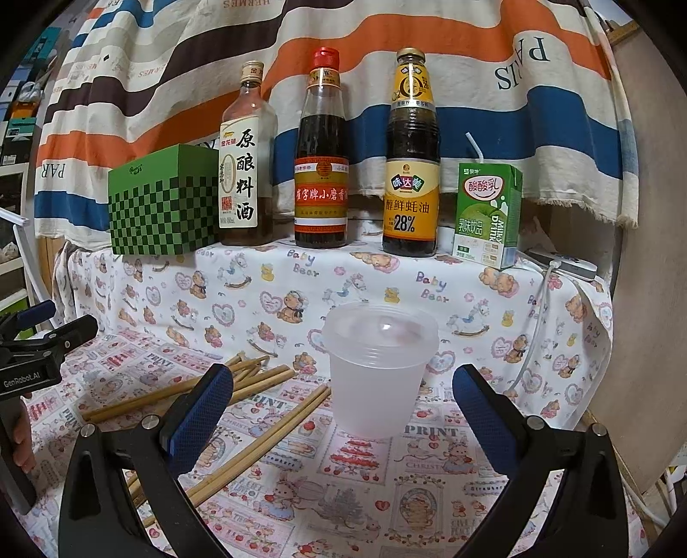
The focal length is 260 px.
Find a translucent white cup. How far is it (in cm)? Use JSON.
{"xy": [380, 347], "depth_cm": 18.0}
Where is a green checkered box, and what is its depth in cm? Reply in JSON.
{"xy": [163, 196], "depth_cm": 24.4}
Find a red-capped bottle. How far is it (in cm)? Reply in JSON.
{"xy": [320, 165], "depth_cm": 25.7}
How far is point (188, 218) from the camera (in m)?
0.26
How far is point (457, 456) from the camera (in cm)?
18.1
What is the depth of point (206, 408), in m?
0.08
